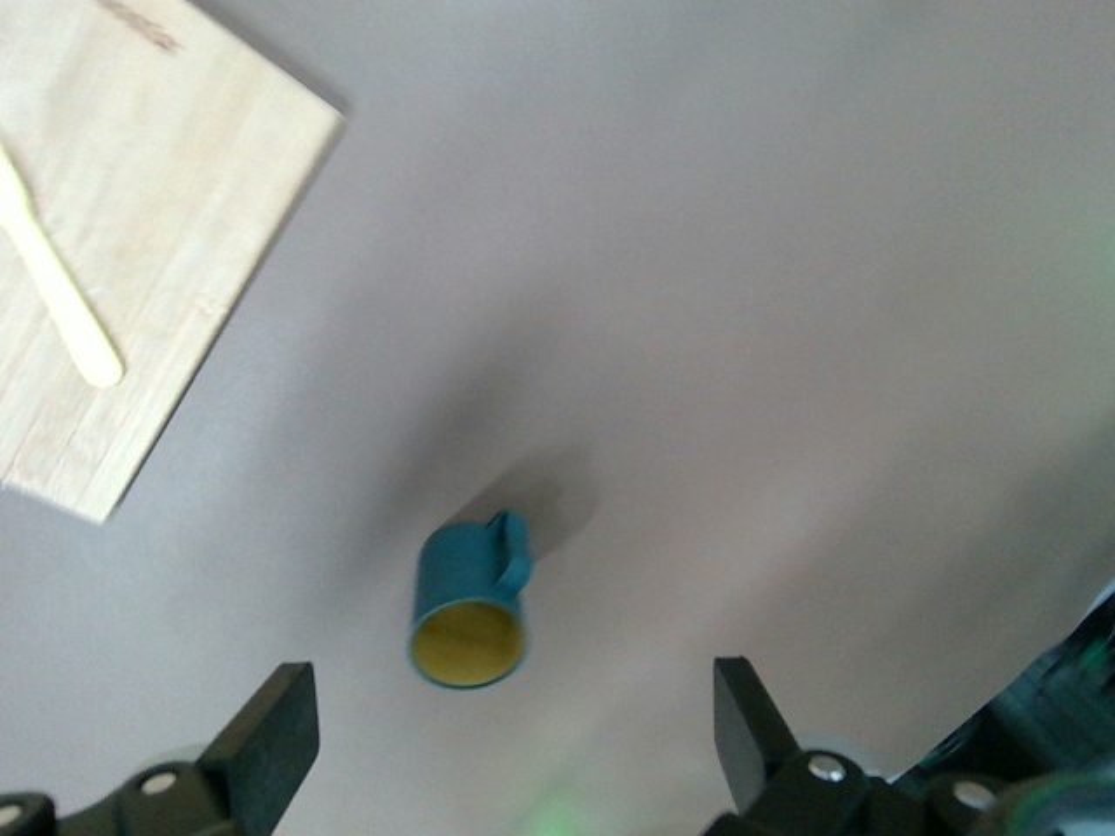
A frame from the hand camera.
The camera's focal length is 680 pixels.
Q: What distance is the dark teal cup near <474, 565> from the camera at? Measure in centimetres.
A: I'd estimate 45.9 centimetres.
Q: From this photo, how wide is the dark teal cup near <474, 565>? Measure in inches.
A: roughly 2.8 inches
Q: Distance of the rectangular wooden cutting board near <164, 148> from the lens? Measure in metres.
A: 0.365 metres.
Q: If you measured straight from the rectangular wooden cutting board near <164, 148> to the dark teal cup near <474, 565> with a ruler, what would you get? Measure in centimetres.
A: Around 30.8 centimetres, point to point.
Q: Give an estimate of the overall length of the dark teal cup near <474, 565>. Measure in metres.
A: Somewhere around 0.114 metres.
